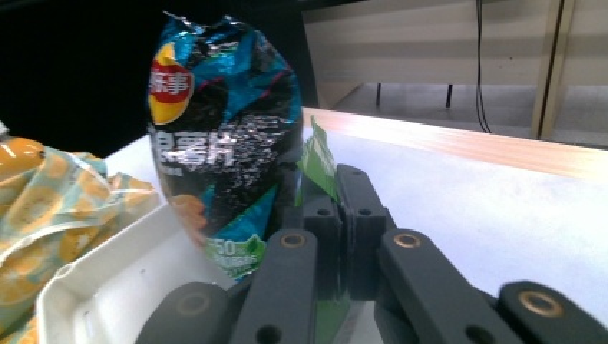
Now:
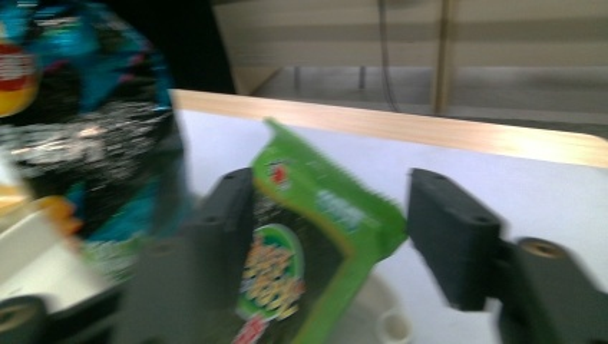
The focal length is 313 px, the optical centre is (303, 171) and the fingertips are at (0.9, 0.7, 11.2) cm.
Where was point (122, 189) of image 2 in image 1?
[247, 194]
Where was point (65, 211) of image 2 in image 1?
[198, 208]
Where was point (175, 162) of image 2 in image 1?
[295, 173]
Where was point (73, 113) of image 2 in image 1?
[216, 123]
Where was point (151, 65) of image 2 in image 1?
[289, 83]
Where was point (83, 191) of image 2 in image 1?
[214, 192]
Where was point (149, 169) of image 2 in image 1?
[273, 178]
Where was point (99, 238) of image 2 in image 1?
[224, 235]
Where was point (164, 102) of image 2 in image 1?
[294, 116]
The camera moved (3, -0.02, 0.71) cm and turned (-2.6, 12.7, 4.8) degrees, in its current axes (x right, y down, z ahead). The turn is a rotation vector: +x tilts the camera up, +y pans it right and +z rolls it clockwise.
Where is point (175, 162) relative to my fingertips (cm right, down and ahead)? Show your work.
In image 1: (295, 173)
Lens distortion: small
Corrected for the turn = (295, 173) rotated by (2.6, -12.7, -4.8) degrees = (224, 162)
Parallax in x = 224 - 175 = 49 px
Pixels from centre = 224 - 303 = -79 px
Depth = (focal length × move right - pixels from centre × move ahead) / parallax = (313 × 3 - (-79) × 0.71) / 49 = (939 - (-56.09)) / 49 = 995.09 / 49 = 20.3 cm
Right of the camera = (x - centre x) × depth / focal length = (175 - 303) × 20.3 / 313 = -8.3 cm
Down from the camera = (y - centre y) × depth / focal length = (162 - 171) × 20.3 / 313 = -0.6 cm
Offset = (right, down, depth) - fingertips = (-8.3, -0.6, 20.3) - (0.9, 0.7, 11.2) = (-9.2, -1.3, 9.1) cm
Is that point where the fingertips would close? no
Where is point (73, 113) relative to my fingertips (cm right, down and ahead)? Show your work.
In image 1: (216, 123)
Lens distortion: small
Corrected for the turn = (216, 123) rotated by (2.6, -12.7, -4.8) degrees = (129, 114)
Parallax in x = 129 - 73 = 56 px
Pixels from centre = 129 - 303 = -174 px
Depth = (focal length × move right - pixels from centre × move ahead) / parallax = (313 × 3 - (-174) × 0.71) / 56 = (939 - (-123.54)) / 56 = 1062.54 / 56 = 19.0 cm
Right of the camera = (x - centre x) × depth / focal length = (73 - 303) × 19.0 / 313 = -14.0 cm
Down from the camera = (y - centre y) × depth / focal length = (113 - 171) × 19.0 / 313 = -3.5 cm
Offset = (right, down, depth) - fingertips = (-14.0, -3.5, 19.0) - (0.9, 0.7, 11.2) = (-14.9, -4.2, 7.8) cm
Is that point where the fingertips would close? no
